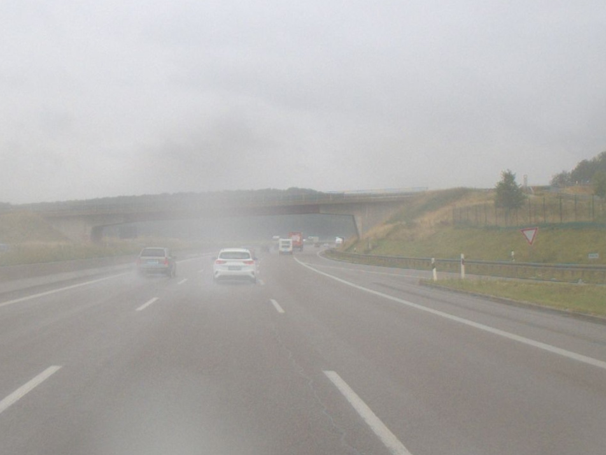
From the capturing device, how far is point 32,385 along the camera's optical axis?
36.5 ft

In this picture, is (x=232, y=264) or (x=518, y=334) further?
(x=232, y=264)

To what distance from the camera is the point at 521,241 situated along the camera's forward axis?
6270 centimetres

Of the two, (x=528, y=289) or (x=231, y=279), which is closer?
(x=528, y=289)

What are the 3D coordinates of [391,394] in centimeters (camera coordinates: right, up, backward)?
(92, -167, -1085)

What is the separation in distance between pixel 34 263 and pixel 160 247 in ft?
33.4

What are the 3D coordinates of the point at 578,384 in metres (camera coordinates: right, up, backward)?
(3.19, -1.73, -12.09)

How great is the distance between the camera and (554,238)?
6747cm

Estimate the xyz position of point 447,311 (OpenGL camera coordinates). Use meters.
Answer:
(3.51, -1.97, -25.29)

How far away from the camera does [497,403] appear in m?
10.6

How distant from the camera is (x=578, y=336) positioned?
746 inches

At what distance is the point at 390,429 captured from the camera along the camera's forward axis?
8635 millimetres

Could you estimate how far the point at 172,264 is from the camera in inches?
1870

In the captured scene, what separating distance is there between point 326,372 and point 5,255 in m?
24.9

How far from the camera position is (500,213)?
2481 inches

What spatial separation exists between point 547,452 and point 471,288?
29.9m

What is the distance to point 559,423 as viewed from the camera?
9416mm

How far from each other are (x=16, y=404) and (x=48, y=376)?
2075 mm

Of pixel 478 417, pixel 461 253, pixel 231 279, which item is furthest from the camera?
pixel 461 253

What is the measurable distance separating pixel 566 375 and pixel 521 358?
2.03 m

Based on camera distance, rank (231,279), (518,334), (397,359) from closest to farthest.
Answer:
1. (397,359)
2. (518,334)
3. (231,279)

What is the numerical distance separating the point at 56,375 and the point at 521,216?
52.9 metres

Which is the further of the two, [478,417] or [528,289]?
[528,289]
